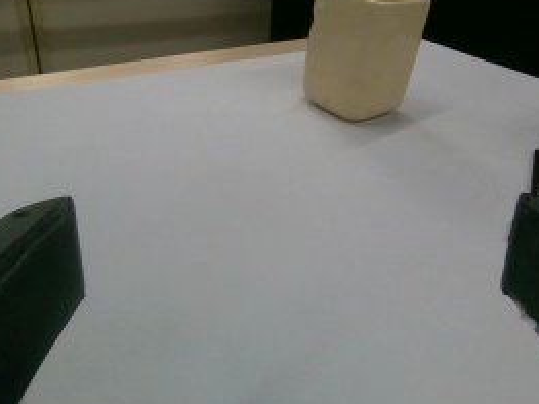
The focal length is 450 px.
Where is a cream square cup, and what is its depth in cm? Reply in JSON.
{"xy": [369, 15], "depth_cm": 36.4}
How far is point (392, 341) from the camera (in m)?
0.215
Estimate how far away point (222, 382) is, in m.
0.190
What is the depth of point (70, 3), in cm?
142.3
